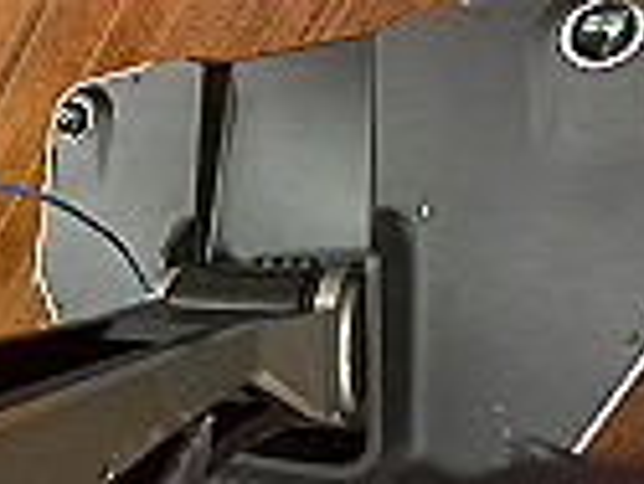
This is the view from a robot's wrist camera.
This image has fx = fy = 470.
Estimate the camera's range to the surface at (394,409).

Somewhere near 0.376 m.

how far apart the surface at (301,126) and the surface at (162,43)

0.480 m

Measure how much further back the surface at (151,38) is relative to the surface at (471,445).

Roughly 0.454 m farther from the camera.

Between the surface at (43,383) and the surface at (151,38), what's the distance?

About 0.825 m.

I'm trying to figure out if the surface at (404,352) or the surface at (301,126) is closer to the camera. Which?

the surface at (404,352)

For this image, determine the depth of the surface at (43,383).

Estimated at 0.148 m.

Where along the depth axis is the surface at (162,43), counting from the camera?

It's about 0.818 m away.

